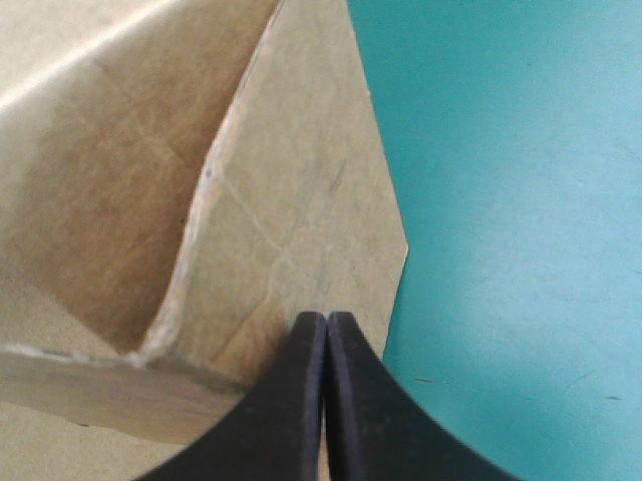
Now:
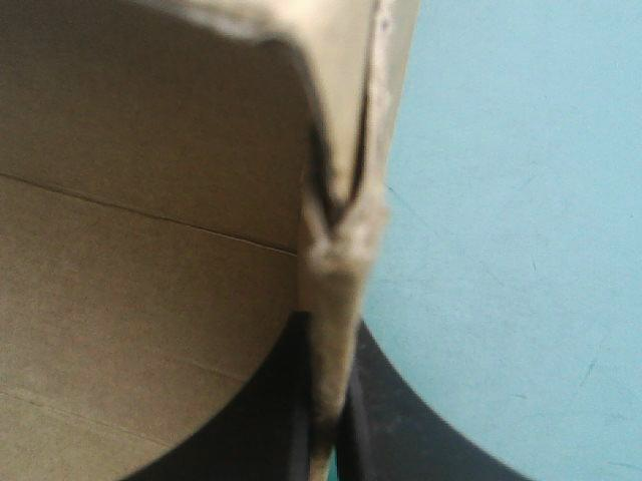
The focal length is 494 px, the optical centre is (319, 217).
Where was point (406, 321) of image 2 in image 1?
[514, 185]
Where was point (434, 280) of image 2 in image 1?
[552, 149]
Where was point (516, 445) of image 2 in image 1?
[612, 316]
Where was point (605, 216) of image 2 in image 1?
out of view
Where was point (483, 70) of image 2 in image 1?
out of view
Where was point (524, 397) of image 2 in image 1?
[632, 271]
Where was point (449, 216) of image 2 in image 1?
[582, 90]
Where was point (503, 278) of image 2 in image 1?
[632, 152]
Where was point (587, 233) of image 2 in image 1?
out of view
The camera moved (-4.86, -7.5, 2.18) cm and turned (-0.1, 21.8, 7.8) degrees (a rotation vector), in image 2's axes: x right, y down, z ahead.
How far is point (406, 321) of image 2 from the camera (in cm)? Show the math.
In image 1: (514, 185)
Lens distortion: small
Corrected for the turn = (514, 185) rotated by (0.1, -21.8, -7.8) degrees = (312, 174)
Disparity in y = 174 - 321 = -147 px
Pixels from centre = 174 - 217 = -43 px
Depth = (focal length · move down - pixels from centre · move ahead) / disparity = (494 · (-7.5) - (-43) · 2.18) / (-147) = (-3705 - (-93.74)) / (-147) = -3611.26 / (-147) = 24.6 cm
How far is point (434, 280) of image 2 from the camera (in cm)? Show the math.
In image 1: (552, 149)
Lens distortion: small
Corrected for the turn = (552, 149) rotated by (0.1, -21.8, -7.8) degrees = (339, 138)
Disparity in y = 138 - 280 = -142 px
Pixels from centre = 138 - 217 = -79 px
Depth = (focal length · move down - pixels from centre · move ahead) / disparity = (494 · (-7.5) - (-79) · 2.18) / (-142) = (-3705 - (-172.22)) / (-142) = -3532.78 / (-142) = 24.9 cm
